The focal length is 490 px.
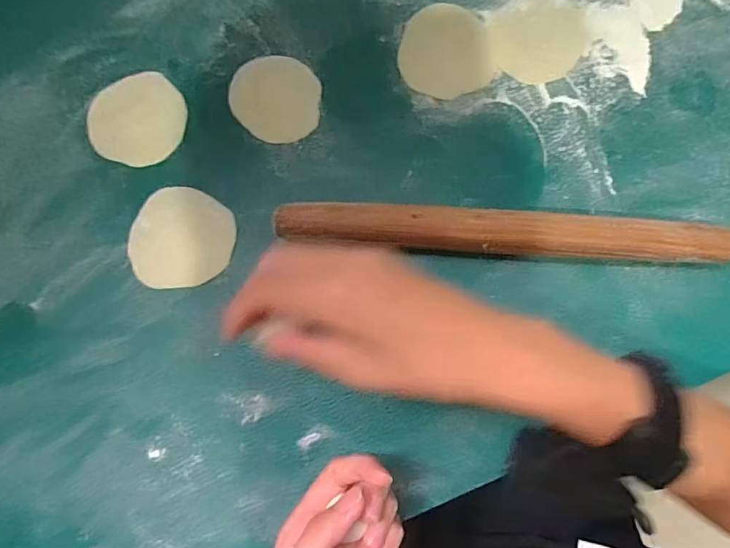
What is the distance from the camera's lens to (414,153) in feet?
1.068

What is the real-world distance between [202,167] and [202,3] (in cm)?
11.5

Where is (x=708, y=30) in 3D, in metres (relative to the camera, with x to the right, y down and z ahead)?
(0.233, -0.164, 0.324)

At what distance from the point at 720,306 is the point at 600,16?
208 millimetres

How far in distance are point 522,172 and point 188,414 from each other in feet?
0.879

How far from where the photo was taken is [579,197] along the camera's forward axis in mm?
316

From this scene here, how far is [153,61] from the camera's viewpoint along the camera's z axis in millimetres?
348

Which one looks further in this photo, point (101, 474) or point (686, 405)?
point (101, 474)

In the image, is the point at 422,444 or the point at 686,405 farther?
the point at 422,444

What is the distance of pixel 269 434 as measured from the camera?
0.311 meters

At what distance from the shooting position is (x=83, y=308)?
32.9 cm

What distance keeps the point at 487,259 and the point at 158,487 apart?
0.251 meters

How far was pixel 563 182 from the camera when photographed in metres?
0.318

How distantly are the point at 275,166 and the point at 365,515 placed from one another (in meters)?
0.221

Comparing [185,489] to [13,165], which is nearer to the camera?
[185,489]

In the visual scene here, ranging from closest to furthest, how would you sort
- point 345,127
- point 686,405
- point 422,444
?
point 686,405, point 422,444, point 345,127

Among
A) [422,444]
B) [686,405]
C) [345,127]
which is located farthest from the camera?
[345,127]

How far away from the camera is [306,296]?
244mm

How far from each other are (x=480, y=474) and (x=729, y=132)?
277 mm

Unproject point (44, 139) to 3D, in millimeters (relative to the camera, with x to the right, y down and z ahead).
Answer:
(-213, -89, 346)

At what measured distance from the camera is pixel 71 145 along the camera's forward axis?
344 millimetres

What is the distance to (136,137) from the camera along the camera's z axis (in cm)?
34.0

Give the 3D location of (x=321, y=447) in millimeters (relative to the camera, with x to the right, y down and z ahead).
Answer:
(-27, 110, 307)
